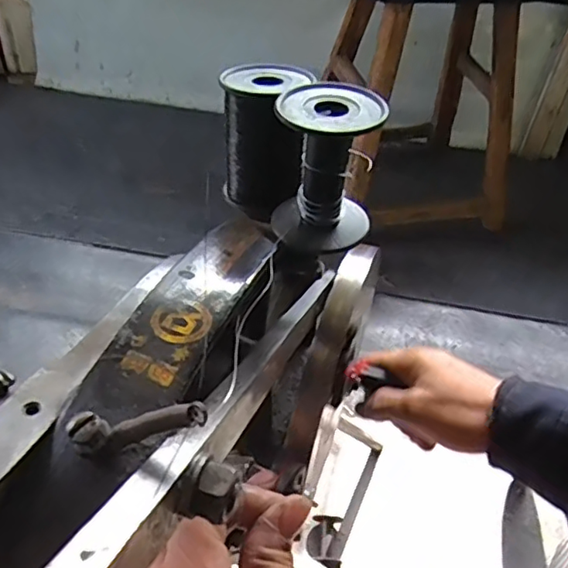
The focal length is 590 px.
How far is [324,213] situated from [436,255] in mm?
932

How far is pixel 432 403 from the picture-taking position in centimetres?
39.4

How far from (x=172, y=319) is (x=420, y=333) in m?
0.868

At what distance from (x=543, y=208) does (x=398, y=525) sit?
93.9 centimetres

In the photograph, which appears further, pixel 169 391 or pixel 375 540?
pixel 375 540

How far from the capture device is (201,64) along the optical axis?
1.361 metres

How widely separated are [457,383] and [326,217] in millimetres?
217

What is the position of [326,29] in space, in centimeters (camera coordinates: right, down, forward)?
(8.7, -52.6, 122.9)

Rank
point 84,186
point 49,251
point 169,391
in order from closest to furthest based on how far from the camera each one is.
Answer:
point 169,391, point 49,251, point 84,186

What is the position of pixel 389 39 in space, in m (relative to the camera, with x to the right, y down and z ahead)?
(0.165, -0.384, 0.931)

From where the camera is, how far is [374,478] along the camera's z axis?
0.784m

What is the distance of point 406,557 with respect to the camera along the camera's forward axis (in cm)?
72.6

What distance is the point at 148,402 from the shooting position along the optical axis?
16.5cm

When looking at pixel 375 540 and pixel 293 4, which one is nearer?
pixel 375 540

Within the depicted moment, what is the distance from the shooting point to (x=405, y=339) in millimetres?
1006

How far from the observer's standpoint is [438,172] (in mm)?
1382

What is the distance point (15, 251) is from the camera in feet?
3.445

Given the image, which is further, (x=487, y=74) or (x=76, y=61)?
(x=76, y=61)

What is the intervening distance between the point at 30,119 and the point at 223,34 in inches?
18.15

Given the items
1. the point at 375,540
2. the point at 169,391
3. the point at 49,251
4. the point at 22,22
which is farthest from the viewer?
the point at 22,22

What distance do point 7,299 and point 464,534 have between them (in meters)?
0.782

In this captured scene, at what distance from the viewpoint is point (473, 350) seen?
39.62 inches

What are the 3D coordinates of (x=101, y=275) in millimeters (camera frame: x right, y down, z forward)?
(-322, -14, 1050)
